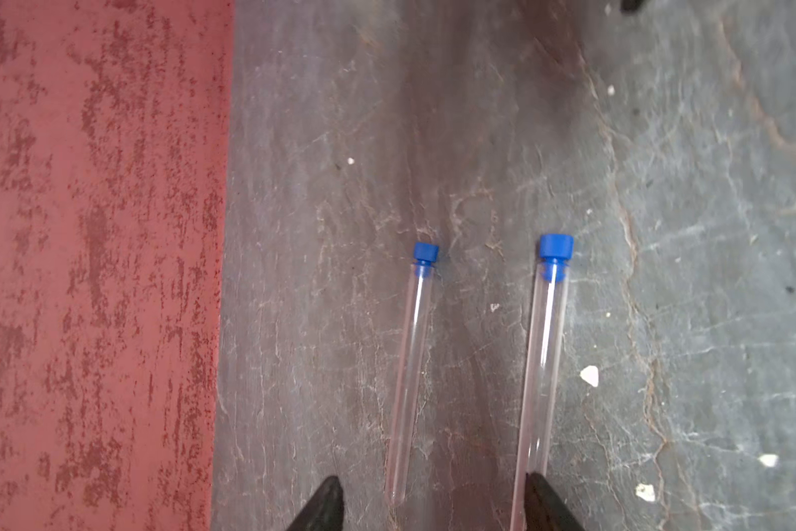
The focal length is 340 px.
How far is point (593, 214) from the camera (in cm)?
16.5
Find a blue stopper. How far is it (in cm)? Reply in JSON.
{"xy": [555, 248], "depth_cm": 16.7}
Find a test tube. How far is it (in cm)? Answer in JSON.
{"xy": [425, 252], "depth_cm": 21.9}
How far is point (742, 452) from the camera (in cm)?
12.6
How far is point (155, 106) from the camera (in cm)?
43.5
